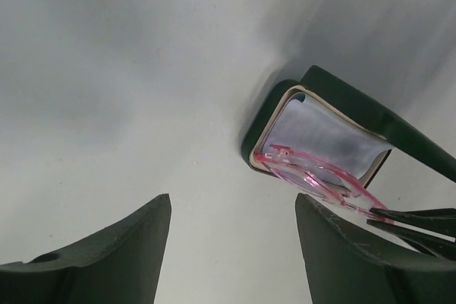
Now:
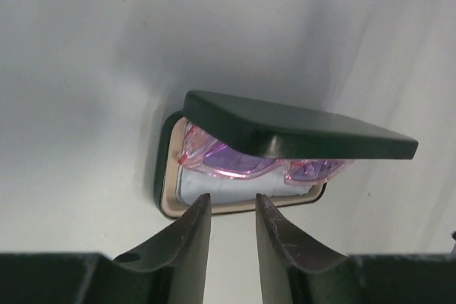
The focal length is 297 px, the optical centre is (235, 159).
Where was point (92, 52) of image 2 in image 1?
[248, 8]
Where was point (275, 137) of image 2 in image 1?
[392, 124]
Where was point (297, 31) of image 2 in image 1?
[400, 37]
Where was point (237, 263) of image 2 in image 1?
[277, 225]
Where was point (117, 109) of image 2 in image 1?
[246, 62]
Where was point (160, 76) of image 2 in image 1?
[286, 44]
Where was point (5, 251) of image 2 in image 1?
[129, 153]
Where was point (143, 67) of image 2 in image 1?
[278, 32]
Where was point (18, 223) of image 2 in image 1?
[145, 133]
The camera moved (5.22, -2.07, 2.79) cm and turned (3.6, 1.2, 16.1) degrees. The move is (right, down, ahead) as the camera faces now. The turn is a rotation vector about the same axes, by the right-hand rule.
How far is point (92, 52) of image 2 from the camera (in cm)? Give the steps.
Match in image 1: (248, 8)
Lens distortion: small
Without the rotation = (248, 8) rotated by (-3.6, -1.2, -16.1) degrees = (203, 34)
Disparity in x = 203 - 92 = 111 px
Pixels from centre = 203 - 235 = -32 px
Depth = (focal length * move right - pixels from centre * move ahead) / disparity = (297 * 5.22 - (-32) * 2.79) / 111 = (1550.34 - (-89.28)) / 111 = 1639.62 / 111 = 14.8 cm
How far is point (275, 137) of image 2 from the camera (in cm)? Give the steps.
Match in image 1: (392, 124)
Lens distortion: small
Without the rotation = (392, 124) rotated by (-3.6, -1.2, -16.1) degrees = (370, 102)
Disparity in x = 370 - 275 = 95 px
Pixels from centre = 370 - 235 = 135 px
Depth = (focal length * move right - pixels from centre * move ahead) / disparity = (297 * 5.22 - 135 * 2.79) / 95 = (1550.34 - 376.65) / 95 = 1173.69 / 95 = 12.4 cm
